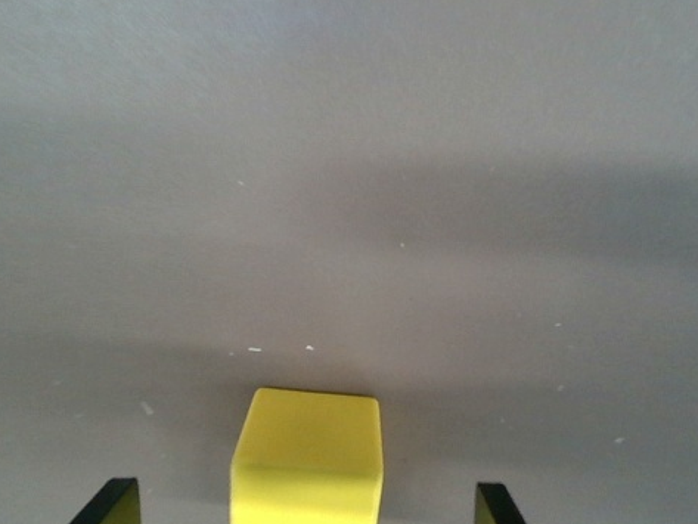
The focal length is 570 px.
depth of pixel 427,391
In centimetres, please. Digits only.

22.3

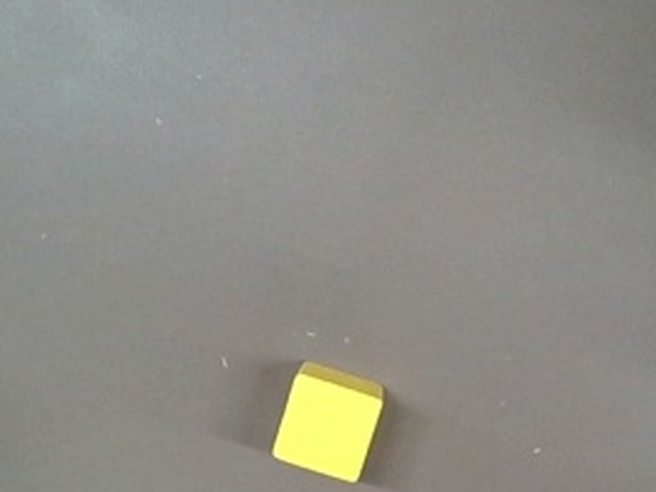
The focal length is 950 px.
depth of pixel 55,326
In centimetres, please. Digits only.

57.6

